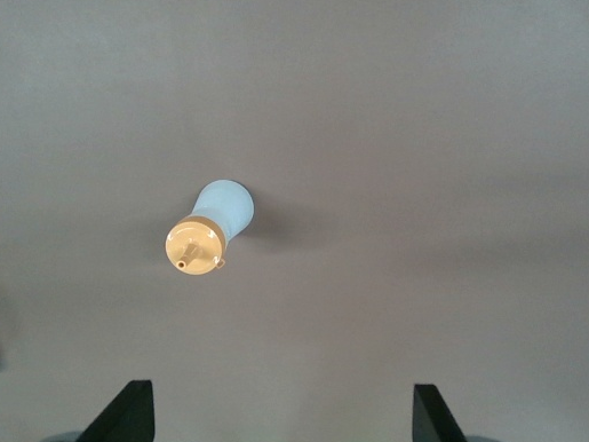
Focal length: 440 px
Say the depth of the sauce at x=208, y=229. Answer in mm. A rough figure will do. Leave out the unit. 411
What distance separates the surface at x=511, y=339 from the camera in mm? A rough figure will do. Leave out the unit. 598
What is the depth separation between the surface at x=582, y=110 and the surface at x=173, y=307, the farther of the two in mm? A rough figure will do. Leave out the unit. 105
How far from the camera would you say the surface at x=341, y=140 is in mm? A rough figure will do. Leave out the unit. 537
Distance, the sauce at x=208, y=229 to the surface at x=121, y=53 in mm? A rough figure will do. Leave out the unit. 263
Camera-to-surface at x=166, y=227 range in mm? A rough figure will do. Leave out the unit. 582
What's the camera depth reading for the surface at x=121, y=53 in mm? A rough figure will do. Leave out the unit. 526
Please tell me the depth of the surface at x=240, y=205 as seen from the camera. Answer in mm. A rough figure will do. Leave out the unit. 526
